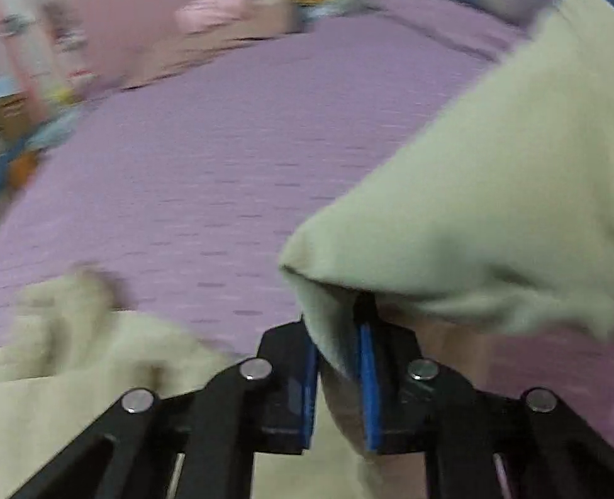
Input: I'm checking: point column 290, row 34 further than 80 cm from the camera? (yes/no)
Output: yes
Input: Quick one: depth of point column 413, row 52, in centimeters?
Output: 76.7
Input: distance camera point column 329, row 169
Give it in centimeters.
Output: 54.2
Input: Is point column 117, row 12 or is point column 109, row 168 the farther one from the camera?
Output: point column 117, row 12
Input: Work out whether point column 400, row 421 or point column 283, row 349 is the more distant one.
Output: point column 283, row 349
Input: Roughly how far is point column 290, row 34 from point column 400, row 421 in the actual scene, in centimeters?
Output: 135.2
